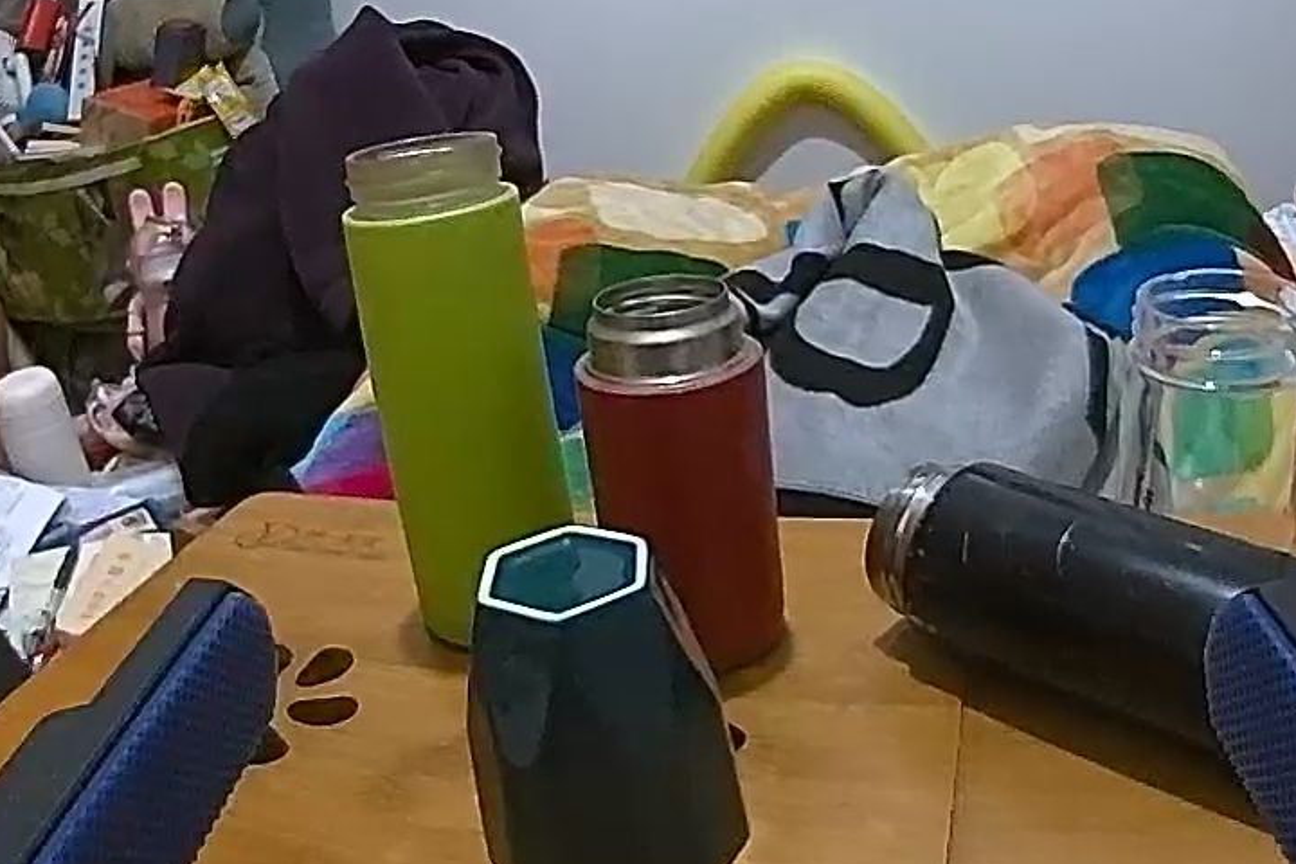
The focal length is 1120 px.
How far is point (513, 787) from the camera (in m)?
0.26
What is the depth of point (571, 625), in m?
0.25
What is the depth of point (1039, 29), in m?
1.79
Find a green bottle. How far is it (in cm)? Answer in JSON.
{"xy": [431, 206], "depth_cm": 35.3}
